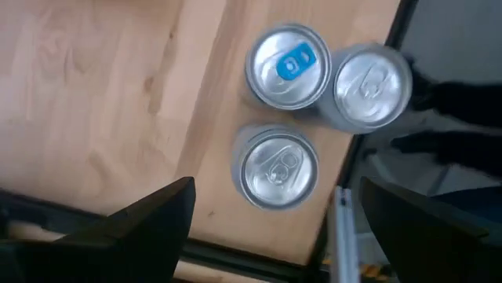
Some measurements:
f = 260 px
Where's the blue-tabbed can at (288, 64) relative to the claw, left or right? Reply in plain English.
Relative to my fingers, the blue-tabbed can at (288, 64) is on my right.
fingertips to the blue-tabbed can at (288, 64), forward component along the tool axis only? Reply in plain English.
In the pointing direction, the distance still to close between the jaws and the blue-tabbed can at (288, 64) is 0.061 meters.
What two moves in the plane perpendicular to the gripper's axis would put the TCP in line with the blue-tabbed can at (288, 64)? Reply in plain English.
Aligning the claw with the blue-tabbed can at (288, 64) in the tool frame takes 0.010 meters to the right and 0.048 meters up.
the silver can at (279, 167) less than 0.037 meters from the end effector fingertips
No.
